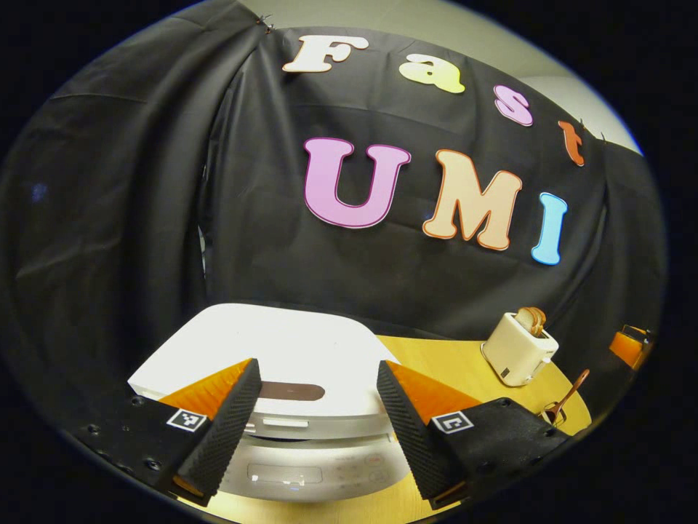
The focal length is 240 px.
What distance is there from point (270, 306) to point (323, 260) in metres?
0.24

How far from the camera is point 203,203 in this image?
1.874 ft

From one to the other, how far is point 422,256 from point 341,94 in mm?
616

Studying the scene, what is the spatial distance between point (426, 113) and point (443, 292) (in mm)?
627

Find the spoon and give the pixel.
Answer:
[568, 397]

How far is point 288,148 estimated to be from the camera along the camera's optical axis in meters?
0.58

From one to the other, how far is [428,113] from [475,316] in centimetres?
75.0

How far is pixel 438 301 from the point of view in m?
0.69

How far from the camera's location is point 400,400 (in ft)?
0.33

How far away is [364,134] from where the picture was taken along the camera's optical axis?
566mm

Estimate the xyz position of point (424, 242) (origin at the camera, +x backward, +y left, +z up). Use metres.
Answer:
(-0.635, -0.215, 0.062)

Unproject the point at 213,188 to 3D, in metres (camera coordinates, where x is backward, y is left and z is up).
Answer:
(-0.564, 0.389, 0.250)

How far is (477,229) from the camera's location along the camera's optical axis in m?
0.62

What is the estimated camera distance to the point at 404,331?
0.72 m

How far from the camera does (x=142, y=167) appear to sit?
12.97 inches

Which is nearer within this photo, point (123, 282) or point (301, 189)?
point (123, 282)

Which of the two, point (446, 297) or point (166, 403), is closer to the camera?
point (166, 403)

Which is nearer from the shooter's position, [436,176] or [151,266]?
[151,266]
